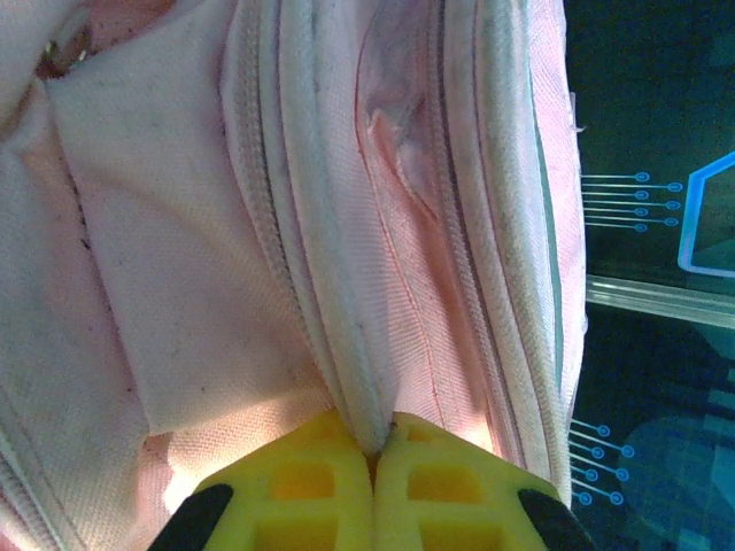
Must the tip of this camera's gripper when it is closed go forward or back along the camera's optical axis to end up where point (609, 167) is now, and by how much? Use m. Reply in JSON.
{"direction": "forward", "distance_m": 0.525}

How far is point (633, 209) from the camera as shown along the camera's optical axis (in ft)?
2.180

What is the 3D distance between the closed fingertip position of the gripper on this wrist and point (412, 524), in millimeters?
38

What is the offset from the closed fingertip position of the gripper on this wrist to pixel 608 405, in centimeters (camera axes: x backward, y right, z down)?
(-64.7, 40.0, 18.4)

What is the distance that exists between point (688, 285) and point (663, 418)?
22.7cm

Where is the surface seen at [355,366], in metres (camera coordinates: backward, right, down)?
(-0.075, -0.002, 0.015)

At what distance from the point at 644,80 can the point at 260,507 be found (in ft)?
1.978

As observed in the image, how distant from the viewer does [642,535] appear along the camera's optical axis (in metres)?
0.630

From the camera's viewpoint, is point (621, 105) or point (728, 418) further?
point (728, 418)

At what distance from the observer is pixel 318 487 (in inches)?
2.83

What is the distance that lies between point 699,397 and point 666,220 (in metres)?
0.286

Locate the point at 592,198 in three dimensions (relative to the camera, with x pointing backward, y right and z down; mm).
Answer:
(-681, 344, -118)

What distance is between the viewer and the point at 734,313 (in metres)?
0.716

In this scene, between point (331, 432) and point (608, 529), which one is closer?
point (331, 432)

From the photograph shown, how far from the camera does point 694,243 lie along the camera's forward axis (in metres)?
0.667

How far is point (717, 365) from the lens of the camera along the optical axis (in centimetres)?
70.6

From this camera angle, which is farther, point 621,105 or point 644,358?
point 644,358

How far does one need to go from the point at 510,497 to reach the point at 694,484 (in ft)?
2.561

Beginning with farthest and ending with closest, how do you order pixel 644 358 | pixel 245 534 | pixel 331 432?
pixel 644 358
pixel 331 432
pixel 245 534

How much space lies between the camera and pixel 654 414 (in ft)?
2.315

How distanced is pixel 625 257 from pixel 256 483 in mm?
835

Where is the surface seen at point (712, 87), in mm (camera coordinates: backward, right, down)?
(-475, 371, -201)

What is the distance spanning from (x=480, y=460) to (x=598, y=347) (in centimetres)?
83.8

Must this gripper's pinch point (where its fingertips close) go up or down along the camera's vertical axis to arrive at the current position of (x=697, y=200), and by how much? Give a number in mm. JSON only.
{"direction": "up", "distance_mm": 136}

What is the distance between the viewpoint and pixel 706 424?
0.671 meters

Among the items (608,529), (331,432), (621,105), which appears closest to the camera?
(331,432)

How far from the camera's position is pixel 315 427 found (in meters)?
0.080
